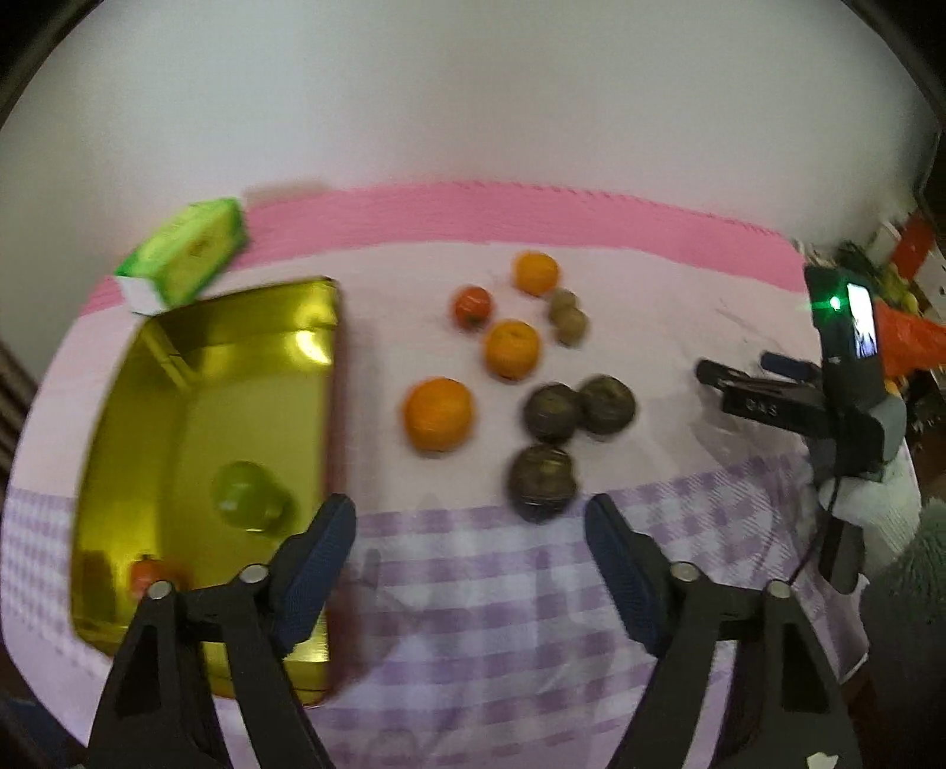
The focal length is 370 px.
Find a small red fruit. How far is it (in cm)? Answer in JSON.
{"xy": [472, 306], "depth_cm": 24.1}
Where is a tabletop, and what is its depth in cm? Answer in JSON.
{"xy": [473, 622], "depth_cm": 15.3}
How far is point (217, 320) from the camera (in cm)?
21.7
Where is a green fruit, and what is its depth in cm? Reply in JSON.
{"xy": [245, 494], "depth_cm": 14.9}
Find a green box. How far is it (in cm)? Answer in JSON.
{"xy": [182, 258], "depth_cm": 23.7}
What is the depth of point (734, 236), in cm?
41.2
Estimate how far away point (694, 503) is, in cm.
19.3
